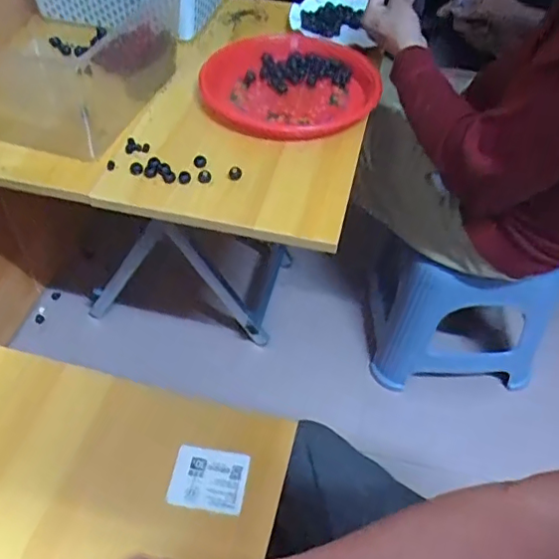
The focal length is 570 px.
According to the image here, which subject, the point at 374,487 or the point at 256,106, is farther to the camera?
the point at 256,106

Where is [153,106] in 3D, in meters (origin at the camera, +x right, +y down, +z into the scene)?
(-0.177, -0.242, 0.800)

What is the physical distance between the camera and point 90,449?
1.544 ft

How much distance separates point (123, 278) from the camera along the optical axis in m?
1.119

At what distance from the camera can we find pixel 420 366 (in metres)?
1.054

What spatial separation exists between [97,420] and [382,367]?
2.257ft

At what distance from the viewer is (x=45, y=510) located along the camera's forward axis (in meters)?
0.434

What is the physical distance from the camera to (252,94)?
821 mm

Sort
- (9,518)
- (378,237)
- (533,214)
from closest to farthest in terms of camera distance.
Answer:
(9,518)
(533,214)
(378,237)

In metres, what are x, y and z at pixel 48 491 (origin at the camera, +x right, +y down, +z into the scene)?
(-0.180, 0.166, 0.445)

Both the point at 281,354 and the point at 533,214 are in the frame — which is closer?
the point at 533,214

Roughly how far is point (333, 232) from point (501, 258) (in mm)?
266

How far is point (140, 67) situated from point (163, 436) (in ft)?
1.905

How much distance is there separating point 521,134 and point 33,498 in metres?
0.583

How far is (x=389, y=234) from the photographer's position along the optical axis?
0.978 m

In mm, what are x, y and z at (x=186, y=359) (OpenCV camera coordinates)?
(-183, 157, 1122)

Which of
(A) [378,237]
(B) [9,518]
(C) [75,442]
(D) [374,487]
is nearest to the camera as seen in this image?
(B) [9,518]

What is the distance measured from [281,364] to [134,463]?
0.672 metres

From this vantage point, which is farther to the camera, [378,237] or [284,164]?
[378,237]

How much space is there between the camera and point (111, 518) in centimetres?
43.2

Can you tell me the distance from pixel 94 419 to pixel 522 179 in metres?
0.540

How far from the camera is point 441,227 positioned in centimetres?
90.5

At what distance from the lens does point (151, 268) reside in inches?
43.26
